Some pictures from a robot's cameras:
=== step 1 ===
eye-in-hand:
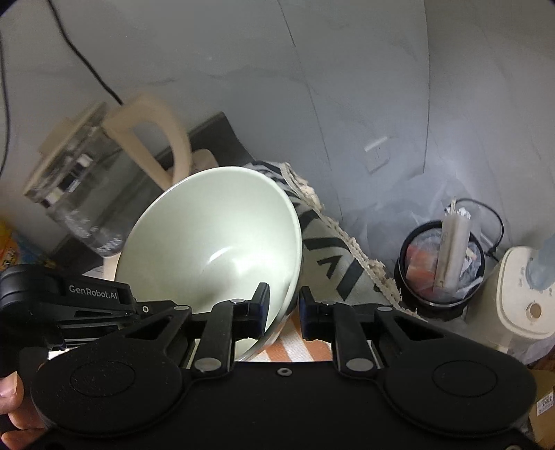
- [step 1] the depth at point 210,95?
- 36.1 cm.
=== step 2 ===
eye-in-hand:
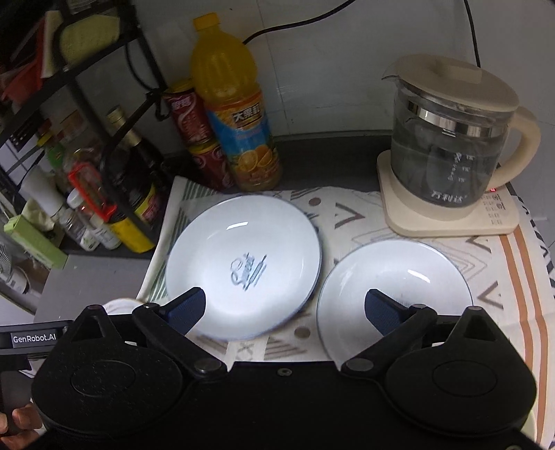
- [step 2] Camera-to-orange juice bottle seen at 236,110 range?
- 28.6 cm.
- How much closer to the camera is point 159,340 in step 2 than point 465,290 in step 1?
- 38.8 cm.
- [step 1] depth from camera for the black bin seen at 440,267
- 50.1 cm.
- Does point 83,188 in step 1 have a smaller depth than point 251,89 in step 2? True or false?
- True.
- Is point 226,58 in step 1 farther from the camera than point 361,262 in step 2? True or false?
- True.
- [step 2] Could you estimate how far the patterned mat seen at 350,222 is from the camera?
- 33.1 cm.
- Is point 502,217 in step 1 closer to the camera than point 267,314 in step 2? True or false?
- False.
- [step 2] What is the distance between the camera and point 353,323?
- 26.1 cm.
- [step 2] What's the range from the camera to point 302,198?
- 37.5 cm.
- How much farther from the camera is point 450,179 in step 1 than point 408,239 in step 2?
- 38.7 cm.
